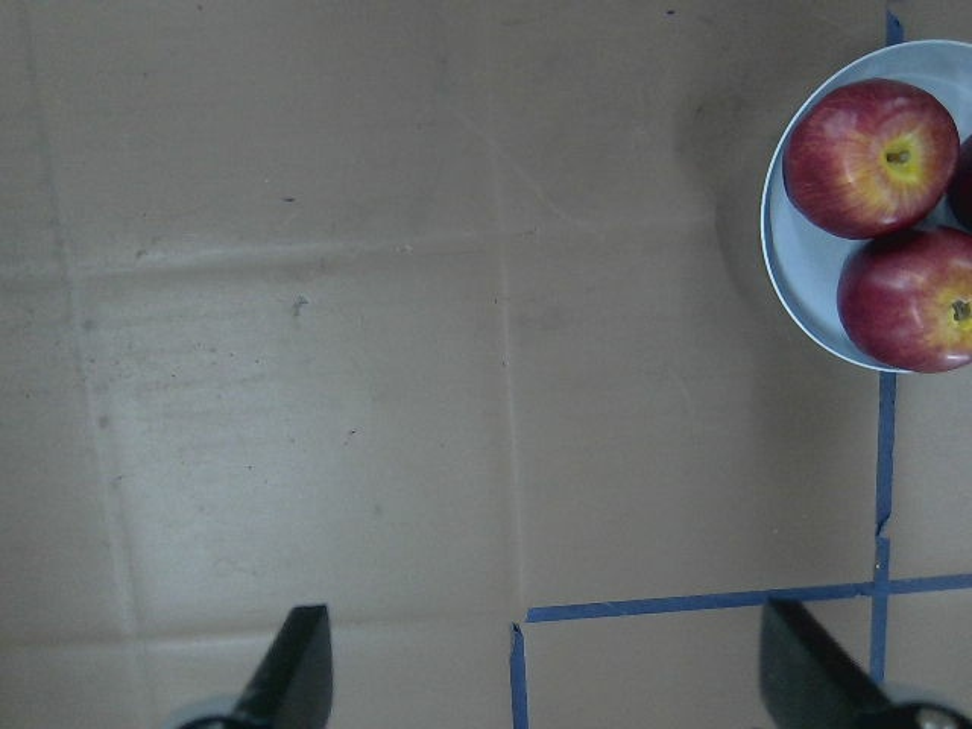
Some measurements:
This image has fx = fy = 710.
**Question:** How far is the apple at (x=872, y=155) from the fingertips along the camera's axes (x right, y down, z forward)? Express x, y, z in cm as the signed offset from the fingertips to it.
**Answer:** (17.3, -16.0, 17.8)

